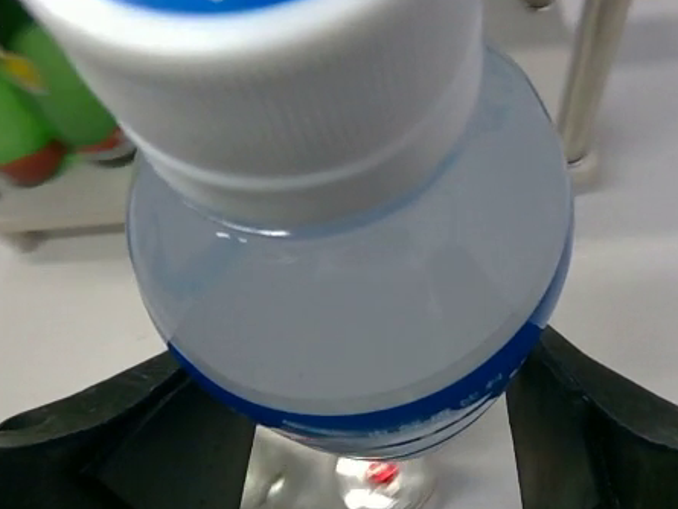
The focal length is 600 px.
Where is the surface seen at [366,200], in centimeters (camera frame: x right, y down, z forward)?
(0.3, -0.6, 6.4)

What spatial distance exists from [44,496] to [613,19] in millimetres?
331

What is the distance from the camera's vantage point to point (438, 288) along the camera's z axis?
0.077m

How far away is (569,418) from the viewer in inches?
3.22

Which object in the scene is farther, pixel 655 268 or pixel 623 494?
pixel 655 268

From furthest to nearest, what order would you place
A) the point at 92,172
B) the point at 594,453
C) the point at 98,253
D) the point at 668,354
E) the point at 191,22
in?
the point at 98,253 > the point at 92,172 > the point at 668,354 > the point at 594,453 > the point at 191,22

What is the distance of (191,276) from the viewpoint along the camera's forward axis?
0.080 meters

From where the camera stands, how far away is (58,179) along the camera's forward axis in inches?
19.60

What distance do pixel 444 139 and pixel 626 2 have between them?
0.294 meters

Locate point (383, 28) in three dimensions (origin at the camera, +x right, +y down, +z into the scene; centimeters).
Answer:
(0.3, -1.8, 4.6)

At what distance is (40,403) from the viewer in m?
0.489

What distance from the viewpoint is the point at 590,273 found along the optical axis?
1.475ft

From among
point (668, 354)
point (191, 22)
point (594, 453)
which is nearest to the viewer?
point (191, 22)

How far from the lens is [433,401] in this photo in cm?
8.4

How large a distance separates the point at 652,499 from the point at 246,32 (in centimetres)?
5.4

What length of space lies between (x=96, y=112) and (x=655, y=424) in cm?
43.7

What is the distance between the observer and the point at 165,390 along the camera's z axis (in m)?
0.098

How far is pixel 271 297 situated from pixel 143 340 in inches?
17.59

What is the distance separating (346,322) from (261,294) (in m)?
0.011

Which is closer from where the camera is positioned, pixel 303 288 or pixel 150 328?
pixel 303 288

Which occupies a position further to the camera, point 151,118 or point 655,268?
point 655,268

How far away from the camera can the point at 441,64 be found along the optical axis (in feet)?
0.175

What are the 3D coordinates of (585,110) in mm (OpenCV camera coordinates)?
(160, -93, 371)
